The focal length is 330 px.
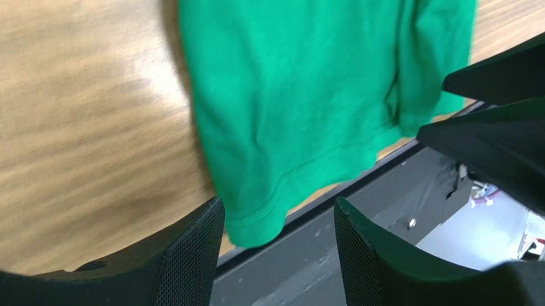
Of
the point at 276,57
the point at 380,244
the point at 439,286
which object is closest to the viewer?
the point at 439,286

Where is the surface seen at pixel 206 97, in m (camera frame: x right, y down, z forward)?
(-0.028, -0.024, 0.147)

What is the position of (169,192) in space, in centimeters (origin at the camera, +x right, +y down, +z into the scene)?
(-4.9, 1.9, 16.1)

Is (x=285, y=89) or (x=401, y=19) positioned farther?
(x=401, y=19)

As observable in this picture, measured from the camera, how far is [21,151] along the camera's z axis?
12.1 cm

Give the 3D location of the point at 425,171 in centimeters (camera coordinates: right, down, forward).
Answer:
(15.1, 1.8, 31.6)

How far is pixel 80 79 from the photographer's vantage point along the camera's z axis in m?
0.124

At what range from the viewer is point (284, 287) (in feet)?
0.795

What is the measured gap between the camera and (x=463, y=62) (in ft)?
0.801

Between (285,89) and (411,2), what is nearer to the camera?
(285,89)

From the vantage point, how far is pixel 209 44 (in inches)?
5.50

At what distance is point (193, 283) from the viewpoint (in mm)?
102

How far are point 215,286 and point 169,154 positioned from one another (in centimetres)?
9.6

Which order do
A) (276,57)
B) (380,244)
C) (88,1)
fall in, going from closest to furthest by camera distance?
(380,244), (88,1), (276,57)

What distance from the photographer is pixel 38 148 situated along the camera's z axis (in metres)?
0.124

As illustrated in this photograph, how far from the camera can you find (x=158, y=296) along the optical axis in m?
0.077

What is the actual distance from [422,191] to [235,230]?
0.225 meters

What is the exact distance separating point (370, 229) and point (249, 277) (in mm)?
138

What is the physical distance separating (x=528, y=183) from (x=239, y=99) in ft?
0.521

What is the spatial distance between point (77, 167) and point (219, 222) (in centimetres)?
6.0

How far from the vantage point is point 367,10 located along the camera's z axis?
194mm

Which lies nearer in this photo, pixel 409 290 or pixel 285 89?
pixel 409 290

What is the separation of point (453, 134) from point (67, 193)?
18.9cm
